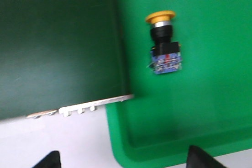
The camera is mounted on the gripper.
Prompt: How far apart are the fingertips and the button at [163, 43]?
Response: 20.8 centimeters

